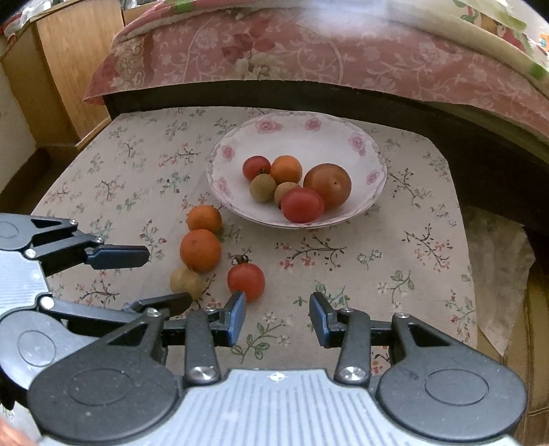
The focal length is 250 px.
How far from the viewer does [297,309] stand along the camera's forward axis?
0.195 meters

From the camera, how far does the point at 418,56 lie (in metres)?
0.235

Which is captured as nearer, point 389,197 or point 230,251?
point 230,251

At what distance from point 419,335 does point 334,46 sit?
0.349 meters

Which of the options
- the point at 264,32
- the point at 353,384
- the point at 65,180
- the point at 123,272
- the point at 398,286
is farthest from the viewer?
the point at 65,180

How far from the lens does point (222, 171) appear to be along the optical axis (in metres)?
0.257

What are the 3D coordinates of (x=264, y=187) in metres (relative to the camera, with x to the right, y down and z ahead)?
(-0.011, -0.047, 0.234)

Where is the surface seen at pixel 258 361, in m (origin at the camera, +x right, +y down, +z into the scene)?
(-0.013, 0.091, 0.174)

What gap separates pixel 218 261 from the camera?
0.734ft

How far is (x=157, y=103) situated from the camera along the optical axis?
1.280ft

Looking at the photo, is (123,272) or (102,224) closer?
(123,272)

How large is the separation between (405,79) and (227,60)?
255 mm

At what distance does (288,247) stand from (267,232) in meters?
0.025

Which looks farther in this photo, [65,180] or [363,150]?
[65,180]

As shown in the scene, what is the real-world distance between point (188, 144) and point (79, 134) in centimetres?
66.1

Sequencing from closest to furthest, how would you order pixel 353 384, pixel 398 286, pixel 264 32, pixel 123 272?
pixel 353 384 → pixel 398 286 → pixel 123 272 → pixel 264 32

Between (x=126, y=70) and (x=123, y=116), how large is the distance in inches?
3.77

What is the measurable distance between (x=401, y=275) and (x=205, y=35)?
1.370 ft

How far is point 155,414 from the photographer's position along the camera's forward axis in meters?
0.039

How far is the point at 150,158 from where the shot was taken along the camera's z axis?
1.038ft

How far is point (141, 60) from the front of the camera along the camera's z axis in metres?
0.328

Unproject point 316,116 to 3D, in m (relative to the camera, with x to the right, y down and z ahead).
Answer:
(0.051, -0.152, 0.293)

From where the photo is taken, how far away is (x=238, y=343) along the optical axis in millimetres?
183
